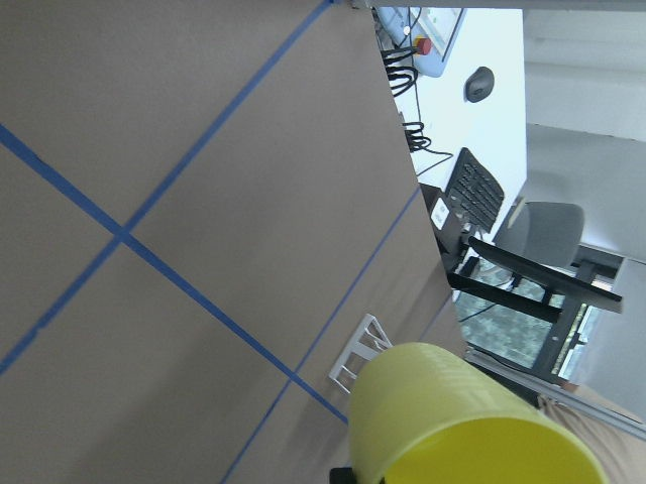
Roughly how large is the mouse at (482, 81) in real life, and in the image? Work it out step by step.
True span ≈ 9.0 cm
Endpoints: (466, 98), (492, 73)
Span in pixels = √((492 − 466)² + (98 − 73)²) = 36 px
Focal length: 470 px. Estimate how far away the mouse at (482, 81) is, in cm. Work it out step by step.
Distance from the camera = focal length × true span ÷ span in pixels = 470 × 9.0 ÷ 36 = 117.5 cm
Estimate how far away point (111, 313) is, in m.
0.436
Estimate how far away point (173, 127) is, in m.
0.428
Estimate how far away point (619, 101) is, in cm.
213.9
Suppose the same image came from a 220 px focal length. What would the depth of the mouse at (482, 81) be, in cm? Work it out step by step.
Distance from the camera = focal length × true span ÷ span in pixels = 220 × 9.0 ÷ 36 = 55.0 cm
